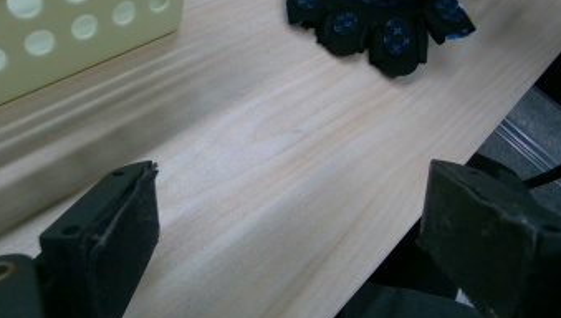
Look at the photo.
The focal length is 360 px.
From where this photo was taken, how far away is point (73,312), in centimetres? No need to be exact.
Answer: 6
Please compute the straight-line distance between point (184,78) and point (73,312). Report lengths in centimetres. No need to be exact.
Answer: 10
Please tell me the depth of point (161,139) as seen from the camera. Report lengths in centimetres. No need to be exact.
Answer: 13
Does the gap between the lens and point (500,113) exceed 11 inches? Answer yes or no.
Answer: No.
